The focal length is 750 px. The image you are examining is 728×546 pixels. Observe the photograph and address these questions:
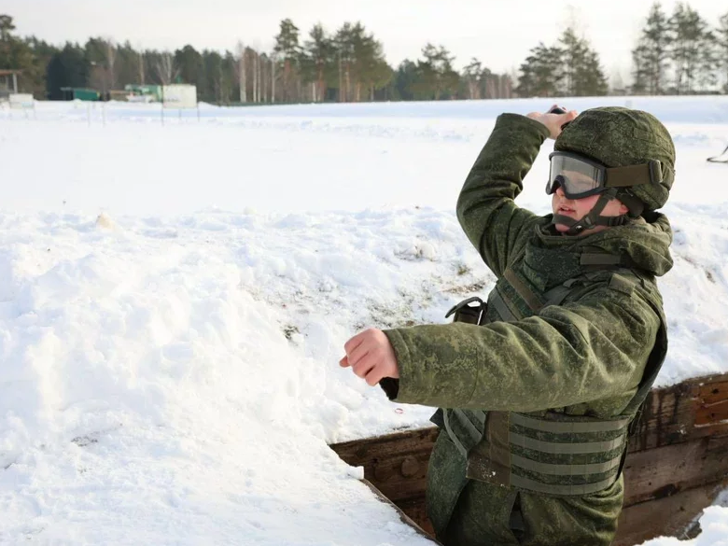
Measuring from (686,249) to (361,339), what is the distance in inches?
209

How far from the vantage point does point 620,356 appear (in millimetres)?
1951

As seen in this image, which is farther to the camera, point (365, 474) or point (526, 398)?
point (365, 474)

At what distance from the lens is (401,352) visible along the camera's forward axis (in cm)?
171

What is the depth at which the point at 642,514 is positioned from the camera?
5.10 meters

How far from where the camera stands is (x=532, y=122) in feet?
9.94

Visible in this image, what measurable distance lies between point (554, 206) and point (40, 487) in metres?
2.13

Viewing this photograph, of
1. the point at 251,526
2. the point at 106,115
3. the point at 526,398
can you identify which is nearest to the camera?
the point at 526,398

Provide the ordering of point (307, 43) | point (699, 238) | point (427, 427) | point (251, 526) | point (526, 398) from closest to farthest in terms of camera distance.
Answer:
point (526, 398), point (251, 526), point (427, 427), point (699, 238), point (307, 43)

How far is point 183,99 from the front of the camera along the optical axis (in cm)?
4987

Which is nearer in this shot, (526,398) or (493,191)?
(526,398)

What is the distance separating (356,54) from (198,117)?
35.6 metres

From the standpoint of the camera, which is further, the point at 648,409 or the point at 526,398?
the point at 648,409

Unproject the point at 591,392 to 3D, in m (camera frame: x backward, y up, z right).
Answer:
(-1.92, -0.31, 0.58)

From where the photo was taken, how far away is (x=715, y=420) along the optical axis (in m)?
5.06

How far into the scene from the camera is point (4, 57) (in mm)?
75397

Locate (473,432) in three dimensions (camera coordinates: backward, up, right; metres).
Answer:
(-2.56, -0.55, 0.37)

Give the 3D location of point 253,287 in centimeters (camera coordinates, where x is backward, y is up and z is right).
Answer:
(-498, -9, -73)

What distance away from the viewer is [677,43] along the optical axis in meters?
53.0

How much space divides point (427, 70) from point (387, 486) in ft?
207

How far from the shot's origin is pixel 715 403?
5.03 m

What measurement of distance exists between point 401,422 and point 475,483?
153cm

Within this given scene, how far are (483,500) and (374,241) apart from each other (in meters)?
3.58
